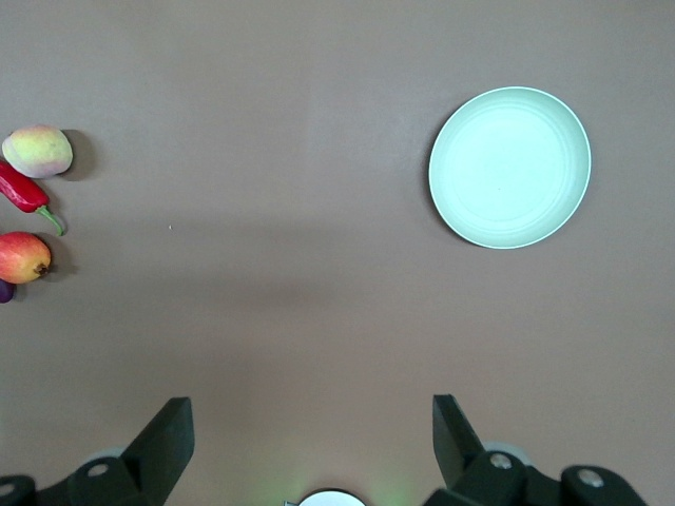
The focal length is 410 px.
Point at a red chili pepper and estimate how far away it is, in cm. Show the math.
Location: (21, 190)
Edge pixels: (22, 211), (39, 187)
Size in the image = sqrt((39 - 22)^2 + (211 - 187)^2) = 29 px
True size ≈ 4.4 cm
Depth = focal length * true size / size in the image = 410 * 4.4 / 29 = 62.2 cm
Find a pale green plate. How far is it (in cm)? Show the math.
Location: (509, 167)
Edge pixels: (450, 227), (568, 109)
Size in the image = sqrt((568 - 450)^2 + (227 - 109)^2) = 167 px
True size ≈ 23.0 cm
Depth = focal length * true size / size in the image = 410 * 23.0 / 167 = 56.5 cm
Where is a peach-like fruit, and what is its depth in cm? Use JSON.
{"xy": [37, 152], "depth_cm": 57.1}
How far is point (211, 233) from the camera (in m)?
0.641
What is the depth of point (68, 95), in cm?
61.0
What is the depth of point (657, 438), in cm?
66.6
